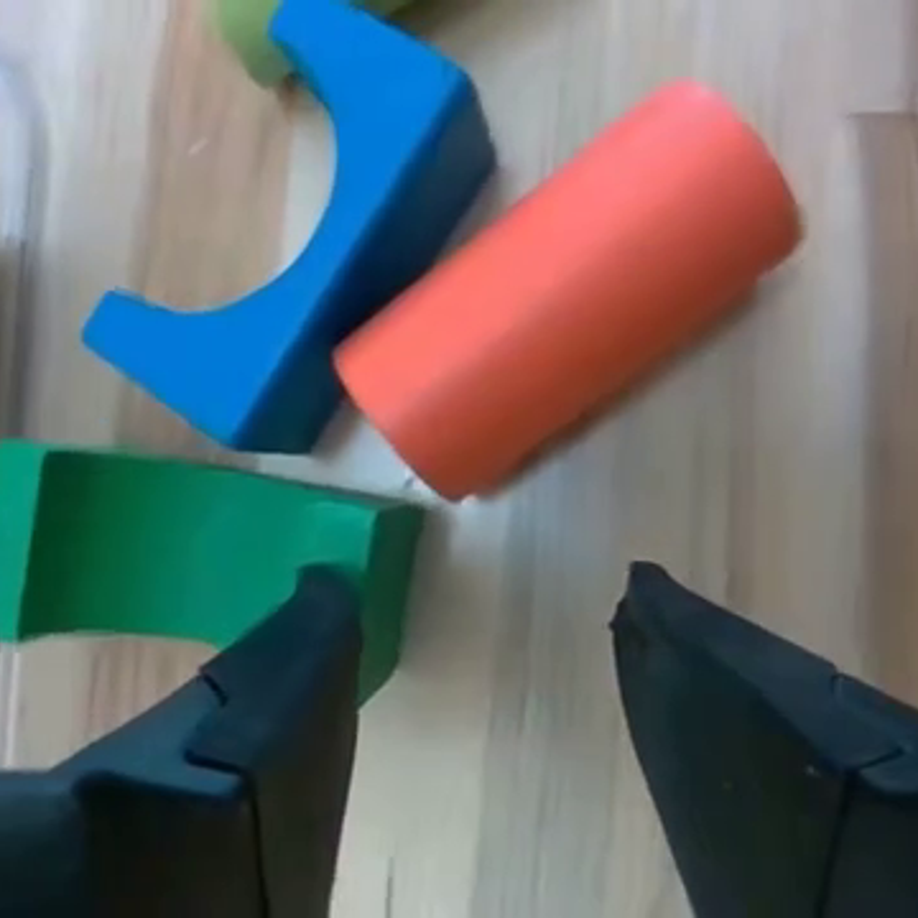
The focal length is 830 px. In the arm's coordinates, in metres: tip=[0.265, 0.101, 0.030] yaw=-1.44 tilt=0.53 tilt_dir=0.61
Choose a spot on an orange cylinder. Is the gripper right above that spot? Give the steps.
Orange cylinder: at (636, 246)
Going straight down, the gripper lands at: (512, 602)
Offset right in the image ≈ 0.021 m
Offset up in the image ≈ 0.046 m
Image right, in the arm's axes = (cos(yaw), sin(yaw)) = (cos(-1.44), sin(-1.44)) = (0.130, -0.991)
Image up, in the arm's axes = (-sin(yaw), cos(yaw)) = (0.991, 0.130)
Move = offset right · image right + offset up · image up = 0.021 · (0.130, -0.991) + 0.046 · (0.991, 0.130) = (0.048, -0.015) m
New position = tip + move = (0.265, 0.101) + (0.048, -0.015) = (0.313, 0.086) m
Distance to move = √(0.048² + (-0.015)²) = 0.050 m
Lined up (within 0.02 m)? 0.050 ≥ 0.02, so no
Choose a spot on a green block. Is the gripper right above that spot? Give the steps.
Green block: at (136, 544)
Going straight down, the gripper lands at: (512, 602)
Offset right in the image ≈ -0.048 m
Offset up in the image ≈ 0.008 m
Image right, in the arm's axes = (cos(yaw), sin(yaw)) = (cos(-1.44), sin(-1.44)) = (0.130, -0.991)
Image up, in the arm's axes = (-sin(yaw), cos(yaw)) = (0.991, 0.130)
Move = offset right · image right + offset up · image up = -0.048 · (0.130, -0.991) + 0.008 · (0.991, 0.130) = (0.002, 0.049) m
New position = tip + move = (0.265, 0.101) + (0.002, 0.049) = (0.267, 0.150) m
Distance to move = √(0.002² + 0.049²) = 0.049 m
Lined up (within 0.02 m)? 0.049 ≥ 0.02, so no
